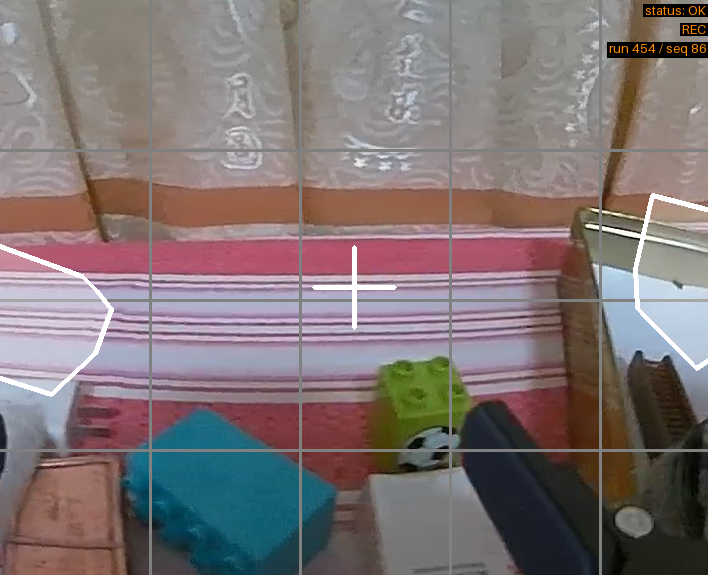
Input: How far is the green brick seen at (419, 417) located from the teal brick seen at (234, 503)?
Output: 0.073 metres.
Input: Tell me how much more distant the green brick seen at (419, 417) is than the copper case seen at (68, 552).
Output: 0.052 metres.
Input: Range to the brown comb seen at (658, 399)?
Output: 0.236 metres.
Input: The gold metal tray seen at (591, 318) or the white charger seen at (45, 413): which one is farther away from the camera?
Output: The gold metal tray.
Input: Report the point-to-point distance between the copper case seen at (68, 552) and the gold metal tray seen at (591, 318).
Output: 0.243 metres.
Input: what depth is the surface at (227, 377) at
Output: 0.262 metres.
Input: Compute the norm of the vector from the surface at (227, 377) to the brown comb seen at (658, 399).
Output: 0.213 metres.
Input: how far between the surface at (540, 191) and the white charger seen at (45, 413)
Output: 0.395 metres.
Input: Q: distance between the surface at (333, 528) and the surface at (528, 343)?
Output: 0.166 metres.
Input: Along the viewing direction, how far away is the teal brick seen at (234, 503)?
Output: 0.162 metres.
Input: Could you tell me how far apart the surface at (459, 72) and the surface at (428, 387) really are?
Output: 0.248 metres.
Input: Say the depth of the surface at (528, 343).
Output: 0.307 metres.
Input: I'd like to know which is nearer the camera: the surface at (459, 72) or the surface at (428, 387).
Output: The surface at (428, 387).
